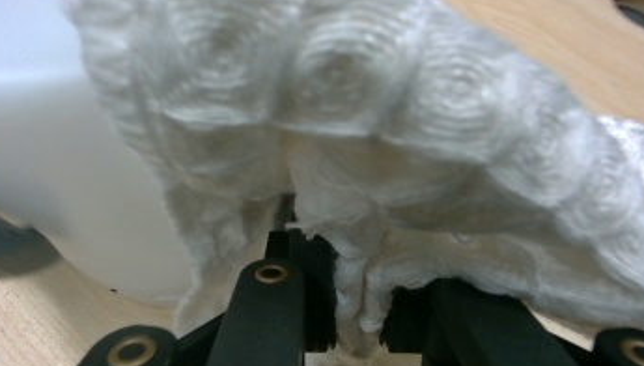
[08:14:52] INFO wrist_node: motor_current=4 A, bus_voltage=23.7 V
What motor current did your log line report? 4 A
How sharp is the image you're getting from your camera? It's rather soft and slightly blurry overall.
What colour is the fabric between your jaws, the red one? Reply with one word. White
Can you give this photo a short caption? Gripper holding a textured cloth
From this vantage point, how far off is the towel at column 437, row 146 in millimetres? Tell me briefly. Depth: 55 mm.
